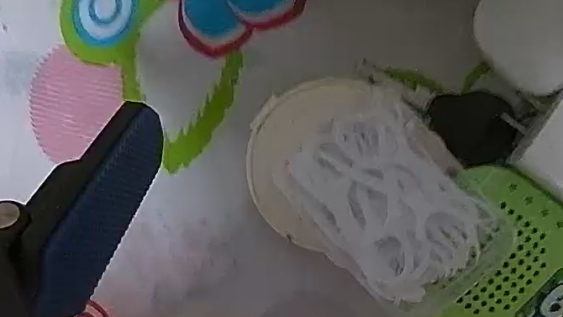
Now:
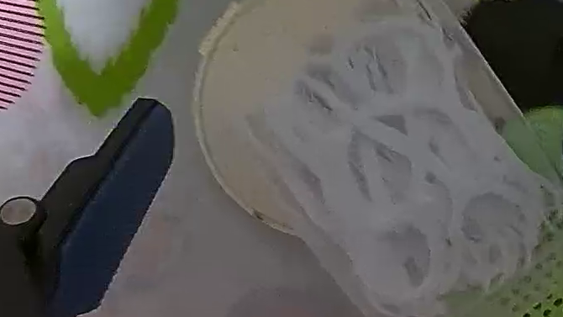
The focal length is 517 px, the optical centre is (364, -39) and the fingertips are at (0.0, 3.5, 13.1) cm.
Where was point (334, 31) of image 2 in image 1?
[335, 117]
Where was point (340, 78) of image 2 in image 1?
[339, 147]
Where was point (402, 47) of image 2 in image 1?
[378, 127]
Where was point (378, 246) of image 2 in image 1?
[372, 251]
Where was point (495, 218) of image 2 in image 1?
[446, 227]
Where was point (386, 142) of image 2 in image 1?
[372, 185]
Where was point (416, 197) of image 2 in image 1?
[393, 218]
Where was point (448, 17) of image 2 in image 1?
[410, 107]
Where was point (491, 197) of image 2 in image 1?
[441, 214]
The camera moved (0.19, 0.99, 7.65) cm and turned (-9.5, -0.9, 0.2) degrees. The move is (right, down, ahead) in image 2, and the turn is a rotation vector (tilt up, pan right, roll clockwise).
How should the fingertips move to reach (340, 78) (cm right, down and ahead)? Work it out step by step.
Match in image 1: (339, 147)
Lens distortion: too large to triangulate
Depth ≈ 13.4 cm
Right of the camera = (x - centre x) * depth / focal length = (340 - 364) * 13.4 / 517 = -0.6 cm
Down from the camera = (y - centre y) * depth / focal length = (78 - (-39)) * 13.4 / 517 = 3.0 cm
From the fingertips = (right, down, depth) - fingertips = (-0.6, 3.0, 13.4) - (0.0, 3.5, 13.1) = (-0.6, -0.5, 0.3) cm
If I closed now, would that point be between the fingertips? yes
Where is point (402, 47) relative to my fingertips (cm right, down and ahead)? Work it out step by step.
Match in image 1: (378, 127)
Lens distortion: too large to triangulate
Depth ≈ 13.6 cm
Right of the camera = (x - centre x) * depth / focal length = (402 - 364) * 13.6 / 517 = 1.0 cm
Down from the camera = (y - centre y) * depth / focal length = (47 - (-39)) * 13.6 / 517 = 2.3 cm
From the fingertips = (right, down, depth) - fingertips = (1.0, 2.3, 13.6) - (0.0, 3.5, 13.1) = (1.0, -1.2, 0.5) cm
If I closed now, would that point be between the fingertips? maybe
